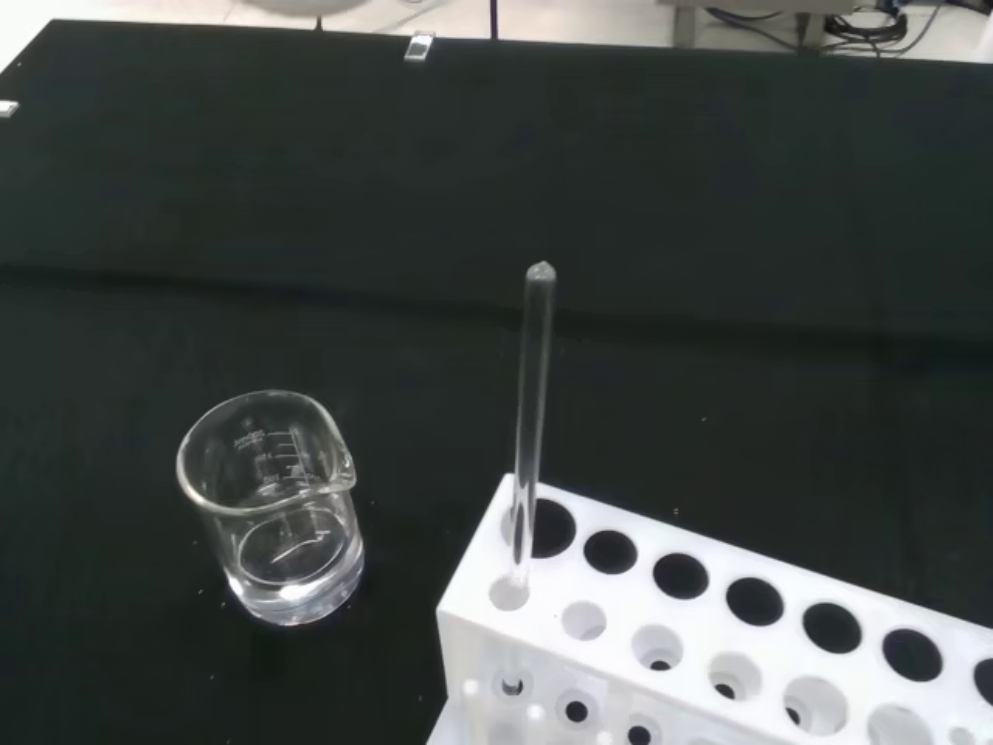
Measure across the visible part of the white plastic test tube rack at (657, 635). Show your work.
Real size ≈ 18.1 cm
Edge pixels: (438, 609), (923, 609)
Apparent size = 923 − 438 = 485 px
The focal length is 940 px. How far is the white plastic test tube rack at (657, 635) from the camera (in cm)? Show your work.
Depth = focal length × real size ÷ apparent size = 940 × 18.1 ÷ 485 = 35.1 cm
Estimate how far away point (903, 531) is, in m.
0.480
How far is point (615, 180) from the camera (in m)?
0.679
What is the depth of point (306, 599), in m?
0.439
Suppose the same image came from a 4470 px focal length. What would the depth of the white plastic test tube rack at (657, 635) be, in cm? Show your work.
Depth = focal length × real size ÷ apparent size = 4470 × 18.1 ÷ 485 = 166.8 cm
